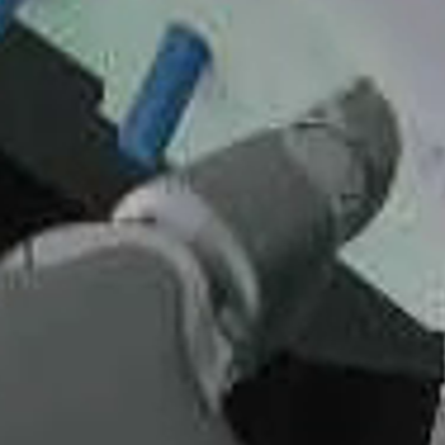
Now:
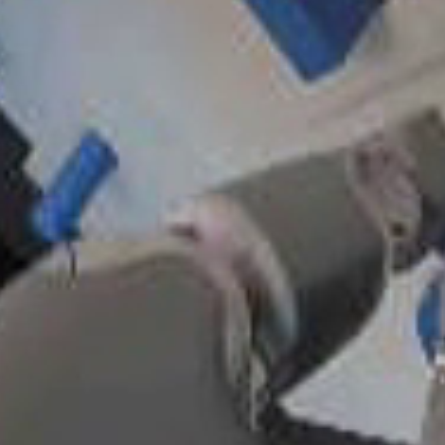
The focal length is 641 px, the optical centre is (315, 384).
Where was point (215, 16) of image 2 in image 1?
out of view
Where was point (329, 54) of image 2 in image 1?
out of view
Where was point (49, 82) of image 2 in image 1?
out of view
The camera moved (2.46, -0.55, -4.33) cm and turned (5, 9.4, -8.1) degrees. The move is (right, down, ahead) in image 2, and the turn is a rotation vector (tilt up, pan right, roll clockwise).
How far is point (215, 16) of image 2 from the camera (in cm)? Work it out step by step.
In image 1: out of view, so can't triangulate
Depth ≈ 15.8 cm
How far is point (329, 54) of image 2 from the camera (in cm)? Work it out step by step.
In image 1: out of view, so can't triangulate
Depth ≈ 11.2 cm
